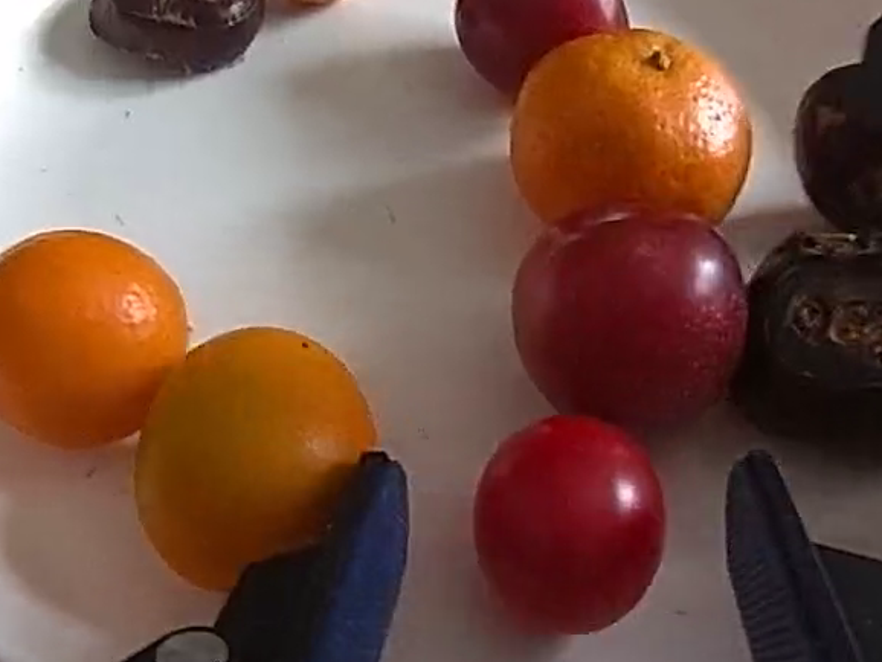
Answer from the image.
Which horizontal direction does the white plate at pixel (327, 189) take toward the red round fruit at pixel (572, 493) in this image, right or left?
=> right
With the white plate at pixel (327, 189) as the reference, is the red round fruit at pixel (572, 493) down or up on screen?
=> down
Toward the white plate at pixel (327, 189): does the red round fruit at pixel (572, 493) go closer to the camera or farther from the camera?
=> farther
The red round fruit at pixel (572, 493) narrower than 2 inches? (Y/N)
=> Y
